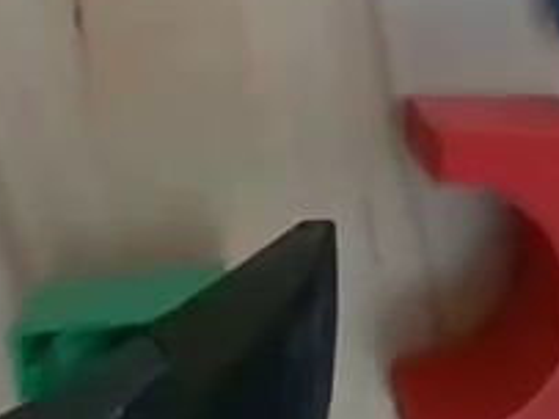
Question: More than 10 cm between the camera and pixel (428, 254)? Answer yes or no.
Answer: Yes

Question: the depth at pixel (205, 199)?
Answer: About 16.2 cm

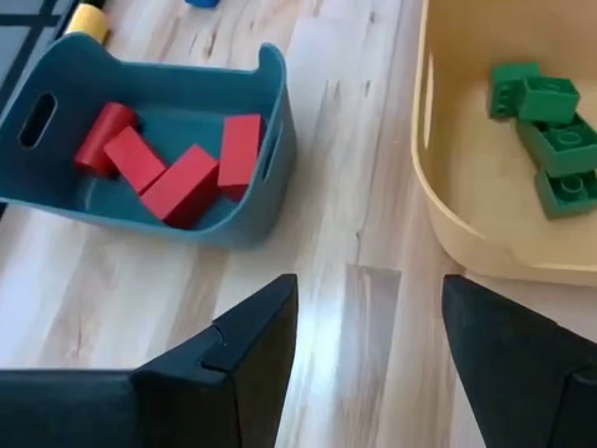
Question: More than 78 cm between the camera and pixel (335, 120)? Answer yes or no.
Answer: No

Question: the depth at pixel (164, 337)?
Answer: About 30.6 cm

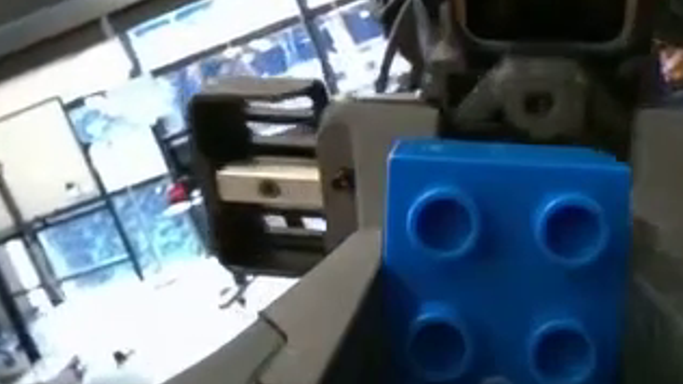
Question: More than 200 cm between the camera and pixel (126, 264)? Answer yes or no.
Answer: Yes

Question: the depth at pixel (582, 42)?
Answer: About 17.5 cm

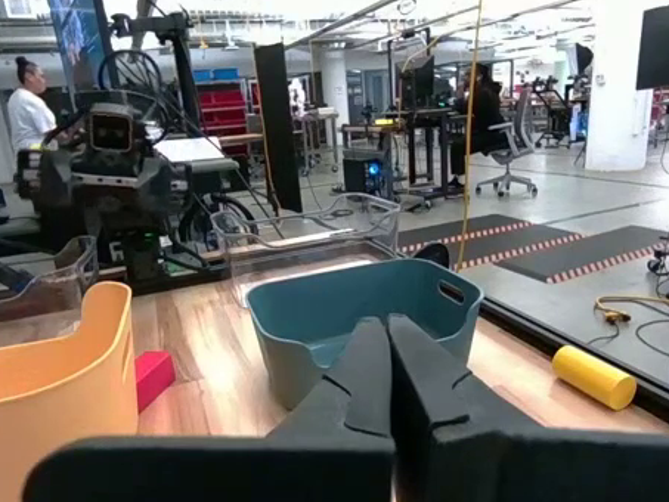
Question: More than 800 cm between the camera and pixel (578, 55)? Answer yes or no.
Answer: No

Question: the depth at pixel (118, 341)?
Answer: About 27.4 cm

